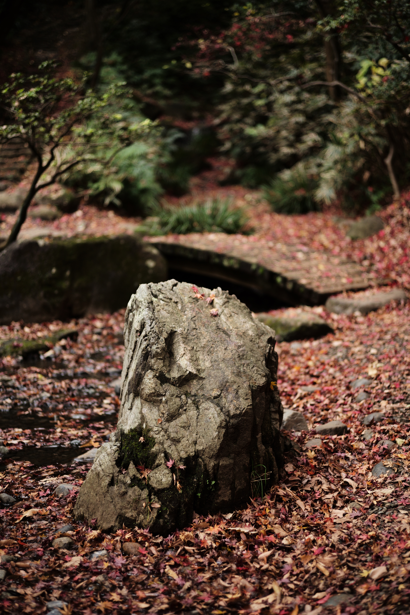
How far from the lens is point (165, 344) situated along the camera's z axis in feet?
9.73

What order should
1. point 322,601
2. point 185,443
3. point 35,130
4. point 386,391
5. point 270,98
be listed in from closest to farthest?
1. point 322,601
2. point 185,443
3. point 386,391
4. point 35,130
5. point 270,98

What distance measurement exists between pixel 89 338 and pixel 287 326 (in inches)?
111

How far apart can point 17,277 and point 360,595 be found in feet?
20.1

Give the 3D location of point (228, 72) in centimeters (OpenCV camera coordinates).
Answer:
(56, -567, 1091)

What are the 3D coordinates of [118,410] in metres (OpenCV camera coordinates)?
(-0.85, 1.02, 4.47)

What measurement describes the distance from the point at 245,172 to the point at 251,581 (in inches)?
501

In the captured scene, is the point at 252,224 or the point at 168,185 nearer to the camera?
the point at 252,224

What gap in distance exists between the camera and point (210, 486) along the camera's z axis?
281cm

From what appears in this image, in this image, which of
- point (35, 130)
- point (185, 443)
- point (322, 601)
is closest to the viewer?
point (322, 601)

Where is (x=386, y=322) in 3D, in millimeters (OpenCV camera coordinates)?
(2288, 191, 5703)

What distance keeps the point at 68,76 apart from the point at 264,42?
4.49 metres

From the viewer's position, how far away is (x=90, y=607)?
2.24 m

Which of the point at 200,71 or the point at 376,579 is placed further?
the point at 200,71

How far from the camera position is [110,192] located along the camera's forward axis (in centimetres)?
1048

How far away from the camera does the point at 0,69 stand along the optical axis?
1088 centimetres

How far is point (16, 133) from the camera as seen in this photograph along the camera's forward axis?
5422 mm

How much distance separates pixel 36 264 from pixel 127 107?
8.71 ft

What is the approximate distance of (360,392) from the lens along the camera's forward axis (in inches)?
165

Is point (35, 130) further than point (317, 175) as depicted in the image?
No

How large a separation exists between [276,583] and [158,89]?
1355 cm

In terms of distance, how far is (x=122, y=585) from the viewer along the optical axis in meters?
2.39

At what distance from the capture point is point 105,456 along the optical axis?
2.79 m
